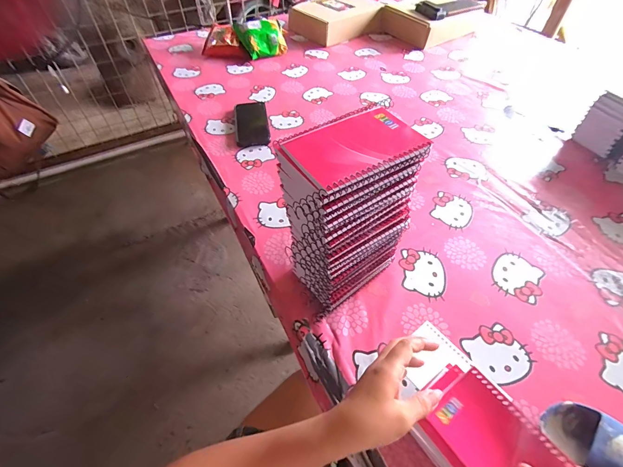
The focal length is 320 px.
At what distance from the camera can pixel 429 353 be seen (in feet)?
1.360

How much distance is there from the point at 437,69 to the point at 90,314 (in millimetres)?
1642

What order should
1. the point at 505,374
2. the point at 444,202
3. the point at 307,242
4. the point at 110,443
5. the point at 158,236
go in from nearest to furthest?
the point at 307,242 < the point at 505,374 < the point at 444,202 < the point at 110,443 < the point at 158,236

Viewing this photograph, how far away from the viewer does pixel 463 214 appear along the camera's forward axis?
584mm

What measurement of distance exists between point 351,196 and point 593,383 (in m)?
0.403

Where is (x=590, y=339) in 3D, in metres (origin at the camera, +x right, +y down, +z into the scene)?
(0.384, 0.146, 0.439)

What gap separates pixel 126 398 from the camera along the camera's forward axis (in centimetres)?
125.4

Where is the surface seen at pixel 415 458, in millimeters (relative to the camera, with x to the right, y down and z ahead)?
(115, 248, 352)

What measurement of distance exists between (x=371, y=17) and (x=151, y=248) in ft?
4.309

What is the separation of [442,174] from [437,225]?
14.3 centimetres

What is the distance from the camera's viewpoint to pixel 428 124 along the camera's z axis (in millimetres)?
767

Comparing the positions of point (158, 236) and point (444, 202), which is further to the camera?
point (158, 236)

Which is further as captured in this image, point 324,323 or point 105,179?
point 105,179

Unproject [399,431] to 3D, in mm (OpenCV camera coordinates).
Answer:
(79, 178, 287)

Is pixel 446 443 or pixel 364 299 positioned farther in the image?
pixel 364 299

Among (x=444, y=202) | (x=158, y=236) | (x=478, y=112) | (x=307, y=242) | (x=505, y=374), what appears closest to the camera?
(x=307, y=242)

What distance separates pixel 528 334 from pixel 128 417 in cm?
140.5

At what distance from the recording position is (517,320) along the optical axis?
45.5 centimetres

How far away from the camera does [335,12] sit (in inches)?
41.24

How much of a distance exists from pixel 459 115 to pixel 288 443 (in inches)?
31.51

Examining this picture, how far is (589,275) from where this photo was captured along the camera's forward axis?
50.2 cm

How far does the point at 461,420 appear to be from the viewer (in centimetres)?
34.0

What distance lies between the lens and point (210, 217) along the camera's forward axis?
1680 millimetres
